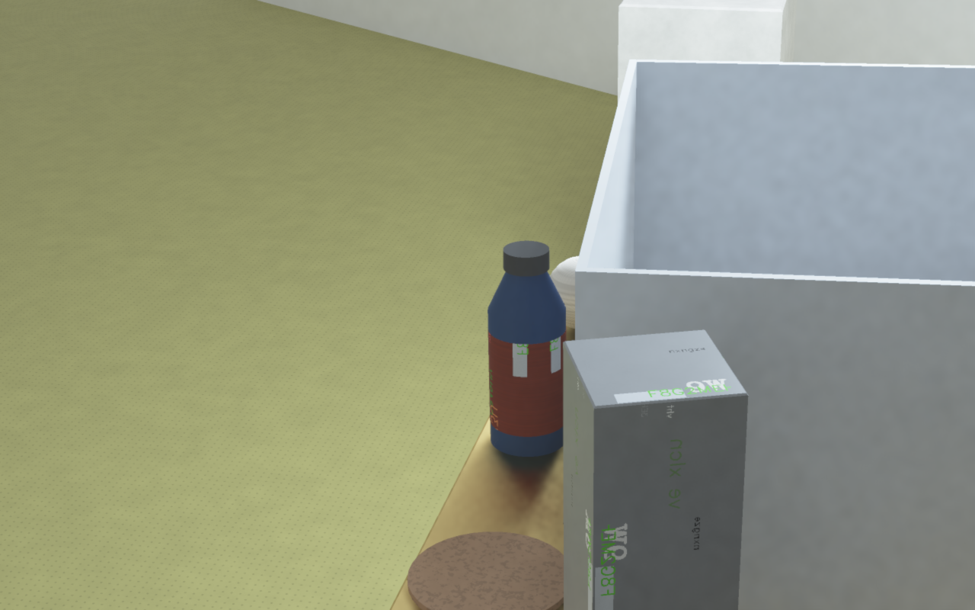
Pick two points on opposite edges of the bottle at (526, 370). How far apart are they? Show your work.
Real size ≈ 14.4 cm
Edges: (526, 241), (526, 456)
Size in pixels = 456 − 241 = 215 px
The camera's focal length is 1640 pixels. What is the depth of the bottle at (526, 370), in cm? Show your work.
Depth = focal length × real size / size in pixels = 1640 × 14.4 / 215 = 109.8 cm
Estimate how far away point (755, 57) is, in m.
2.913
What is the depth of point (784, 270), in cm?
121.0
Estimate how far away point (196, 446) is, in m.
2.775
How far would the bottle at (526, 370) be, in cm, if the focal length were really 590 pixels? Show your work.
Depth = focal length × real size / size in pixels = 590 × 14.4 / 215 = 39.5 cm
